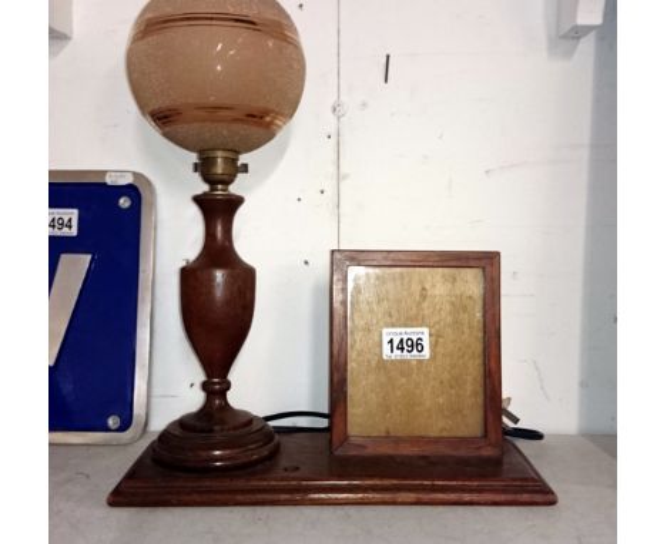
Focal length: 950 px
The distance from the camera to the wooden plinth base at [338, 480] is 89.9 centimetres.
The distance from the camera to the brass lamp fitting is 95.0 centimetres.
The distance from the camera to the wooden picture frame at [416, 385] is 97.5 centimetres.
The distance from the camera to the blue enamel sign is 107.4 centimetres.
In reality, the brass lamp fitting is 5.1 centimetres wide.
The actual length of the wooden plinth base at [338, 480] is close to 40.9 centimetres.
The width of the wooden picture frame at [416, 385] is 17.4 centimetres.
